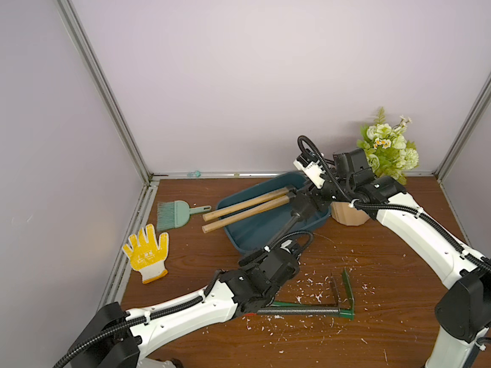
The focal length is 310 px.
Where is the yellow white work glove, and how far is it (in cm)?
(148, 257), 100.1 cm
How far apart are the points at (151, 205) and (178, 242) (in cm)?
21.1
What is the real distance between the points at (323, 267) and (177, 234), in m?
0.511
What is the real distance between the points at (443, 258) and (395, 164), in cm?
44.0
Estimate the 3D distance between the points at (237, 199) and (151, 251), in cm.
33.1
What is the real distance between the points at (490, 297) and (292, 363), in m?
0.499
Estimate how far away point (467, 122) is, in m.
1.052
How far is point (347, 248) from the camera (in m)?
1.021
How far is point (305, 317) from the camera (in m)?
0.877
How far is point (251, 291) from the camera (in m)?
0.582
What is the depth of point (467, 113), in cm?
104.0
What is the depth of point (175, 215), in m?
1.115
